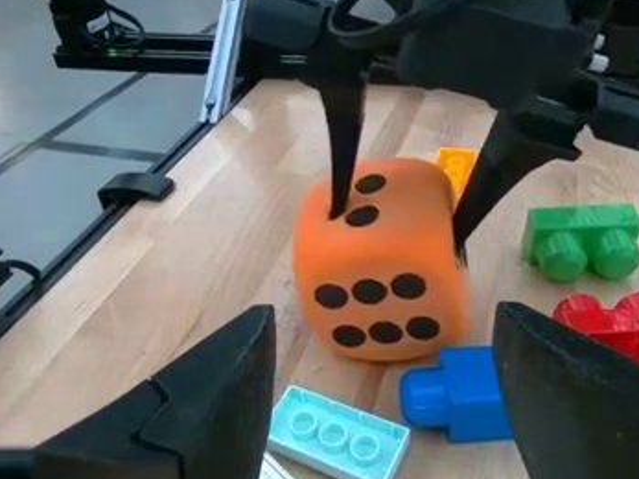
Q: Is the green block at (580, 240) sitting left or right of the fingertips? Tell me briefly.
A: From what I can see, right.
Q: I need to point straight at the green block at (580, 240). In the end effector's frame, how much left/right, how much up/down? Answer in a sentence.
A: It's 14.1 cm to the right and 7.8 cm down.
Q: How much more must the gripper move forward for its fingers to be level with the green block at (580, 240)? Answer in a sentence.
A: It's 23.1 cm.
